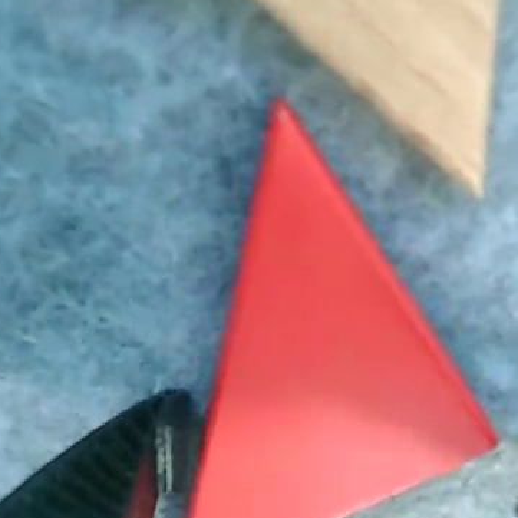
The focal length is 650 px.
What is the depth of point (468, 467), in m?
0.121
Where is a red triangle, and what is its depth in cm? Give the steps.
Location: (343, 408)
Edges: (224, 342), (471, 394)
Span in pixels = √((471 − 224)² + (394 − 342)²) = 252 px
Real span ≈ 4.1 cm
Depth = focal length × real span ÷ span in pixels = 650 × 4.1 ÷ 252 = 10.6 cm
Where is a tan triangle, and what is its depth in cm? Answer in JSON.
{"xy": [398, 15], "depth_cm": 7.7}
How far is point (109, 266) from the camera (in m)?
0.105
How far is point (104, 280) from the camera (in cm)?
10.6
